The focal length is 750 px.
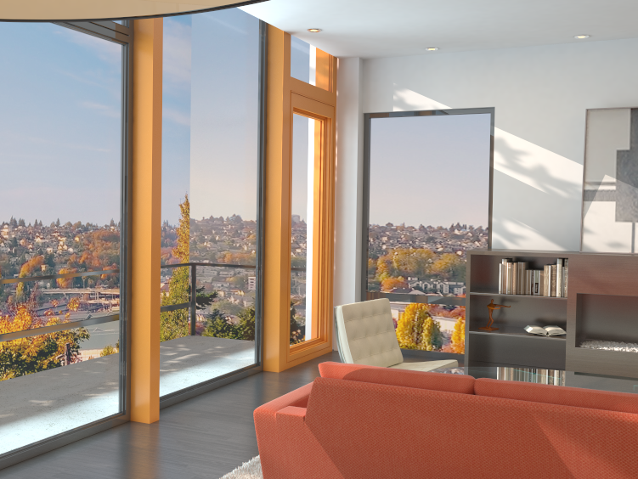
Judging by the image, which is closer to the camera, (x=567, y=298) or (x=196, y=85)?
(x=196, y=85)

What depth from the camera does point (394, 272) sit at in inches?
319

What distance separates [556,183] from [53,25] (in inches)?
191

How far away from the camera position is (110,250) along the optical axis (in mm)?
5072

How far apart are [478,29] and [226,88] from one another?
7.61ft

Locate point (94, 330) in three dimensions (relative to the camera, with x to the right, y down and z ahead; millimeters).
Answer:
(-1483, 604, 4955)

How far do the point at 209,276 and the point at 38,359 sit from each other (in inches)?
75.8

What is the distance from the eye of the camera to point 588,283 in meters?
6.58

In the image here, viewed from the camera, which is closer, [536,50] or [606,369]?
[606,369]

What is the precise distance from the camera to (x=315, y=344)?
25.7ft

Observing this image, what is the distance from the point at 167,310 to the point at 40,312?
130 centimetres

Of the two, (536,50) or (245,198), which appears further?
(536,50)

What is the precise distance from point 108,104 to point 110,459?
2287 mm

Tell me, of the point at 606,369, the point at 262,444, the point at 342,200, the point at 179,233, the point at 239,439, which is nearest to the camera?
the point at 262,444

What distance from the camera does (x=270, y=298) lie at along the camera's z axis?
23.0 ft

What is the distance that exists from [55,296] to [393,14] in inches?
140

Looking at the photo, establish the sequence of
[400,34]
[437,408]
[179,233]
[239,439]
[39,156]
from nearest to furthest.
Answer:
1. [437,408]
2. [39,156]
3. [239,439]
4. [179,233]
5. [400,34]

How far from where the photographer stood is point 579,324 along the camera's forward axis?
6.63 m

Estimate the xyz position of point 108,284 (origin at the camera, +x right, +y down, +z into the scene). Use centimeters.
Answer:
(-142, 30, 506)

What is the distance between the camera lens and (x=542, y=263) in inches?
285

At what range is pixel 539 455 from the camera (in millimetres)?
2737

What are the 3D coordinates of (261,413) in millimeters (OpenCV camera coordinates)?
(-247, 741, 3209)

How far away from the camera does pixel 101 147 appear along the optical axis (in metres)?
4.97
